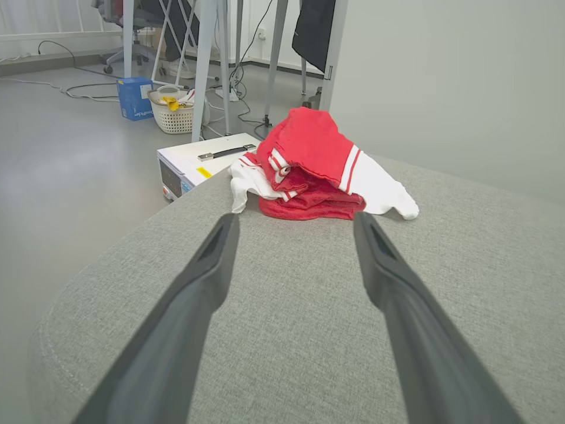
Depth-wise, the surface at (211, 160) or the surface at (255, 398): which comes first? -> surface at (255, 398)
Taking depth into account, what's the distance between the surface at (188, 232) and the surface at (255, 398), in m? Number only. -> 0.166
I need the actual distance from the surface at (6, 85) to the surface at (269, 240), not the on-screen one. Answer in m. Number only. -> 2.513
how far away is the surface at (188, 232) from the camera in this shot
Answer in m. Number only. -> 0.291
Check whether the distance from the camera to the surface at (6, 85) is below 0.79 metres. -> Nope
